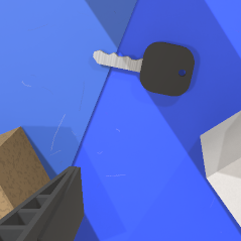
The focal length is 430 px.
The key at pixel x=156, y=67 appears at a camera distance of 22.6 centimeters.
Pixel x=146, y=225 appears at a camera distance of 26.3 centimeters.
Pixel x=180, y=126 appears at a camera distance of 24.0 centimeters.
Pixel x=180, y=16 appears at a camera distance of 22.1 centimeters.
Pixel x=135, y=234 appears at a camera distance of 26.5 centimeters.
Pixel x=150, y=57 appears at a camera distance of 22.5 centimeters.
